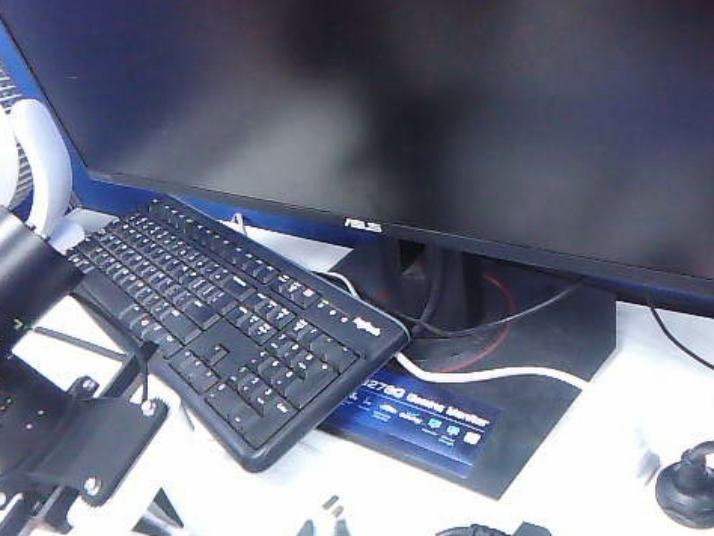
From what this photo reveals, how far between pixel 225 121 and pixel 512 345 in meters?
0.26

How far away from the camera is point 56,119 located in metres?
0.59

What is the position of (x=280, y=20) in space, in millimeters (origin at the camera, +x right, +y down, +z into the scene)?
(-40, -132, 367)

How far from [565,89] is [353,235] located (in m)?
0.39

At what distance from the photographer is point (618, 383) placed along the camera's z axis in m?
0.47

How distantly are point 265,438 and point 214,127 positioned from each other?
0.21m

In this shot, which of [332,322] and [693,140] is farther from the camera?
[332,322]

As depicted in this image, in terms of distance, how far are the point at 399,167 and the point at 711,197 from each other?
0.542 feet

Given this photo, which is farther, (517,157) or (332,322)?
(332,322)

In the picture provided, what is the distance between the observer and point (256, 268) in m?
0.62

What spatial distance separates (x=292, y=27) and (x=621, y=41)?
17.2 centimetres

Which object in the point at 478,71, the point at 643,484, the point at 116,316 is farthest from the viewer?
the point at 116,316

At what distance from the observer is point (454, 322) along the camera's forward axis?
519 millimetres

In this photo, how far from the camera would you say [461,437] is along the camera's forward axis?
0.46 meters

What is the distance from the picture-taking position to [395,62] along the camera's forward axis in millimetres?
342

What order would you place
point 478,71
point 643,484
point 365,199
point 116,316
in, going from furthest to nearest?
point 116,316
point 365,199
point 643,484
point 478,71

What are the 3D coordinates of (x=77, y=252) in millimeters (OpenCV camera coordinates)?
(-305, -17, 766)

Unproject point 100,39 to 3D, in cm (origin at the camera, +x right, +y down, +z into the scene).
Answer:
(-17.4, -15.5, 47.5)

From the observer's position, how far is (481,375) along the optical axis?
0.49 meters

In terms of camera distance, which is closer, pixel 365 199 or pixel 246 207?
pixel 365 199

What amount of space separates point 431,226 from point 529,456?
16.1 centimetres

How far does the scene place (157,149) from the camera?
1.747ft

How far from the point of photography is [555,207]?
0.35 metres
